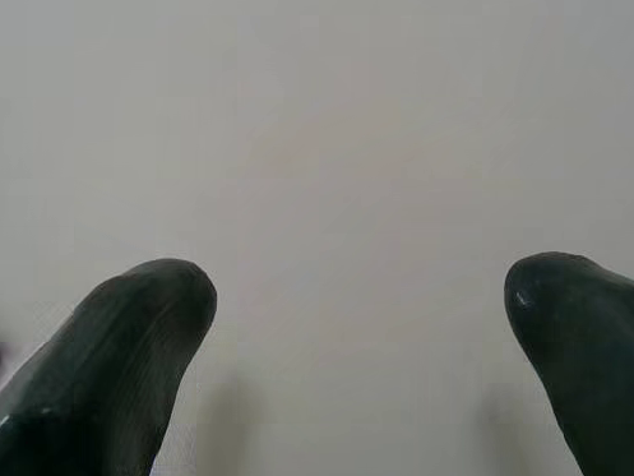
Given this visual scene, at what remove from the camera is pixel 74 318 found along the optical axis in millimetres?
73

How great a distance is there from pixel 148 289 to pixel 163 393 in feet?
0.053

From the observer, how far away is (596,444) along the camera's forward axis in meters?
0.073

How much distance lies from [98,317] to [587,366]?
0.070 m

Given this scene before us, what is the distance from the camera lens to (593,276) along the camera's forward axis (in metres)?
0.080

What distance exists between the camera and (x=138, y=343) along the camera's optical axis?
6.9 centimetres

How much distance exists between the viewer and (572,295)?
0.080 metres

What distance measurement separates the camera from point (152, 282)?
8.1cm

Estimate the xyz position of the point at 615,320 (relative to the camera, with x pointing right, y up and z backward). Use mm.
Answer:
(41, -11, -70)

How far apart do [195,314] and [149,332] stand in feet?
0.069

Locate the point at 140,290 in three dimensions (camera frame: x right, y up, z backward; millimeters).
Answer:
(-26, -8, -77)

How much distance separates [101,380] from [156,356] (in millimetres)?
13

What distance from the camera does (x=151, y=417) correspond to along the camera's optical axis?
0.074 meters

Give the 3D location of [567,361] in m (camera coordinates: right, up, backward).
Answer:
(0.039, -0.019, -0.081)

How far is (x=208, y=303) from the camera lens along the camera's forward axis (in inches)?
4.04

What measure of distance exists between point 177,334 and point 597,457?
64 millimetres

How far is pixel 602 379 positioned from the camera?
71 millimetres
